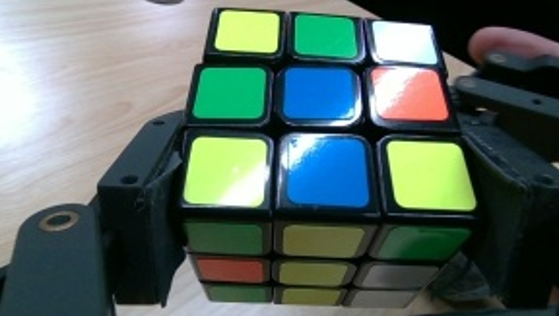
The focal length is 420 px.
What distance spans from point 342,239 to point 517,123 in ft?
0.332

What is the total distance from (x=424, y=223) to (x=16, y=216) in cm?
20.5

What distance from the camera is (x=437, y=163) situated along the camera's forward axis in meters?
0.084

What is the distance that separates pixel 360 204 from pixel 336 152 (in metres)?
0.012

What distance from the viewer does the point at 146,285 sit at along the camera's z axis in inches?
3.01

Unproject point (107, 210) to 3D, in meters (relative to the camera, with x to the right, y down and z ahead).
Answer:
(-0.029, 0.009, 0.071)

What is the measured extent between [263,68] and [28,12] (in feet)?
1.176

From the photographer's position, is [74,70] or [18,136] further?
[74,70]

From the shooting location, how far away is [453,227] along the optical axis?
0.261ft

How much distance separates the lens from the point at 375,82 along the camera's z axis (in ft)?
0.307

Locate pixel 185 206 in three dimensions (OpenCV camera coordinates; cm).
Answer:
(-1.8, 0.9, 7.9)

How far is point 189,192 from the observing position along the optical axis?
0.263ft

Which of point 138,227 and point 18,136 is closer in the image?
point 138,227

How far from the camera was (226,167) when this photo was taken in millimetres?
83

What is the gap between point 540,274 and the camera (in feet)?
0.241

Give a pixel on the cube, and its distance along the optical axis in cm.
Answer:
[327, 163], 8.3 cm

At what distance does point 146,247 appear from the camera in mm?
73

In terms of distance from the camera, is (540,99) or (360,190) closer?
(360,190)
